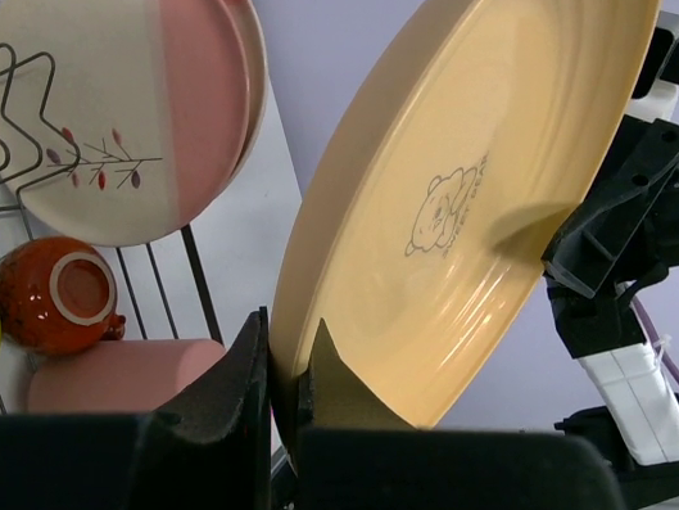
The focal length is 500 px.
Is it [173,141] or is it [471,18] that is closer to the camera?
[471,18]

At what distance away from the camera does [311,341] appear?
102 mm

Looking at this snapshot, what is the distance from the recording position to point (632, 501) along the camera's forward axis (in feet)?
1.694

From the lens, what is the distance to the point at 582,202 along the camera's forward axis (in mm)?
247

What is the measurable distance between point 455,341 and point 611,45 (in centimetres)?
13.5

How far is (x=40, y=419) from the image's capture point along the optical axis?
0.106ft

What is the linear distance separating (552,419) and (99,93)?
0.816 metres

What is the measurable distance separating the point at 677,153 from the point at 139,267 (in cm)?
44.0

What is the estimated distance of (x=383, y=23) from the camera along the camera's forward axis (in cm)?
82.7

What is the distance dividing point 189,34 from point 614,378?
1.425 feet

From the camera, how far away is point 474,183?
194mm

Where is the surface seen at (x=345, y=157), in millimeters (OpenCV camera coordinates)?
(1, -19, 97)

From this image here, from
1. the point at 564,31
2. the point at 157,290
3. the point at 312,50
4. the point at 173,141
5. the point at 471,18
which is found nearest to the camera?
the point at 471,18

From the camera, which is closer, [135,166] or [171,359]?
[171,359]

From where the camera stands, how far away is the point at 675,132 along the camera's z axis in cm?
27.4

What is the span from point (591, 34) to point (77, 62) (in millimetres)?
325

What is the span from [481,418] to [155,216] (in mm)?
725

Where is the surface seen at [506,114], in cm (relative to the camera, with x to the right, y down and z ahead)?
(6.0, -5.0, 18.5)

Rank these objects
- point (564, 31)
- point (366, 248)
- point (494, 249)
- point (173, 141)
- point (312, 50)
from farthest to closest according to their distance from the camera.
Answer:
point (312, 50) → point (173, 141) → point (494, 249) → point (564, 31) → point (366, 248)

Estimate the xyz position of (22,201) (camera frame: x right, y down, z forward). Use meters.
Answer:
(-0.239, -0.041, 0.364)

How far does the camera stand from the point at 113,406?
31.1 centimetres

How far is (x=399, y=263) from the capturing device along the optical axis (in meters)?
0.178

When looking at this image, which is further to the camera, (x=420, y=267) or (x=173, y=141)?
(x=173, y=141)
